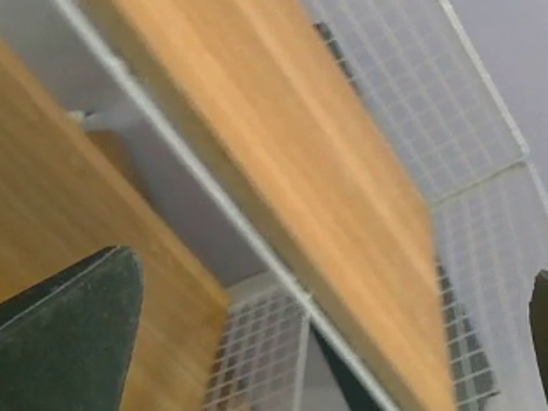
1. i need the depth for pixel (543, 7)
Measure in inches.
I'd say 27.8 in.
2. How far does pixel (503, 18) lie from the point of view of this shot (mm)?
Pixel (503, 18) sits about 723 mm away.
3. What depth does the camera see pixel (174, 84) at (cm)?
About 20.2 cm from the camera.
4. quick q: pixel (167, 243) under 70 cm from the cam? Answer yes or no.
yes
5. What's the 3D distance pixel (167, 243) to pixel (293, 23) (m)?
They're about 0.183 m apart.
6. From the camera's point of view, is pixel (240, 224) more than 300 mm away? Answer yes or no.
no
